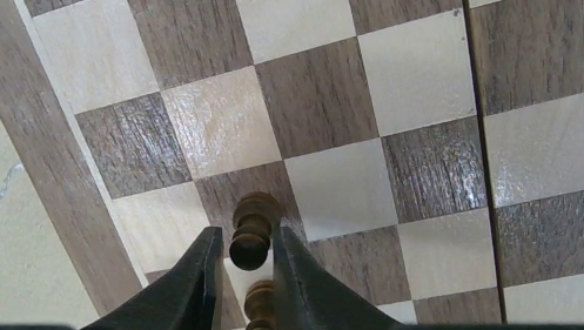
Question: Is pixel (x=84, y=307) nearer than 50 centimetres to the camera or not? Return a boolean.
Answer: true

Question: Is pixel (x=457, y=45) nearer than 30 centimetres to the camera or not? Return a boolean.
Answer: true

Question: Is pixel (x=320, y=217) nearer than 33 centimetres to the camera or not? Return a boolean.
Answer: true

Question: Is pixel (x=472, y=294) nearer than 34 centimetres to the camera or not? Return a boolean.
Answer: true

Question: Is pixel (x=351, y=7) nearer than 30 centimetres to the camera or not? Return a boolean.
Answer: true

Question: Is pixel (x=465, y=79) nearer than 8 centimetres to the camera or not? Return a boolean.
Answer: false

